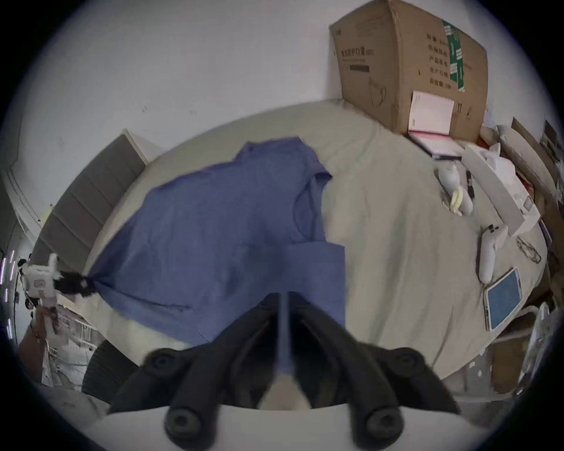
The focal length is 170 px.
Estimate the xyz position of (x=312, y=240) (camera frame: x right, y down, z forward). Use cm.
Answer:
(4.5, 2.2, 24.1)

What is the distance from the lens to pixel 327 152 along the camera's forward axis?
1.274 ft

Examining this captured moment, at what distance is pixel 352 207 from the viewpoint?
269 mm

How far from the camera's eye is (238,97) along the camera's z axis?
0.777m

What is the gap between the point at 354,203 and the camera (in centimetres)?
27.3

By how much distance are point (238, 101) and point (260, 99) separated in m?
0.133

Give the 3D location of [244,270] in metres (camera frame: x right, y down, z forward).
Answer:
(-0.055, 0.066, 0.236)

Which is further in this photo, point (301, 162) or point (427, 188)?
point (301, 162)

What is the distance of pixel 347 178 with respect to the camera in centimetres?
31.5

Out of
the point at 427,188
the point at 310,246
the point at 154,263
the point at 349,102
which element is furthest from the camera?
the point at 349,102

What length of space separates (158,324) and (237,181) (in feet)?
1.135

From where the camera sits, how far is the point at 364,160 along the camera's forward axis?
340mm

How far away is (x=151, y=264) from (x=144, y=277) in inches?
1.37

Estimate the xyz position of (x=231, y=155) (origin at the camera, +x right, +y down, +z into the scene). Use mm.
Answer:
(-168, -236, 511)

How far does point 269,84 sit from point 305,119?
1.445 ft

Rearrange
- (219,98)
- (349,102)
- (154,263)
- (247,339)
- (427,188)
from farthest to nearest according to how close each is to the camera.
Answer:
(219,98) > (349,102) > (154,263) > (427,188) > (247,339)

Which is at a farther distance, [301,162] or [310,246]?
[301,162]

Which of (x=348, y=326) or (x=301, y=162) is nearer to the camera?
(x=348, y=326)

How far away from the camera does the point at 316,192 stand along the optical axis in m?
0.301

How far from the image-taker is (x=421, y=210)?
22.9 centimetres

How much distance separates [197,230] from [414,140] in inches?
25.50

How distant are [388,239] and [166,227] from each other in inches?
18.50

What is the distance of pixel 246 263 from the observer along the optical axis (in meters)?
0.243
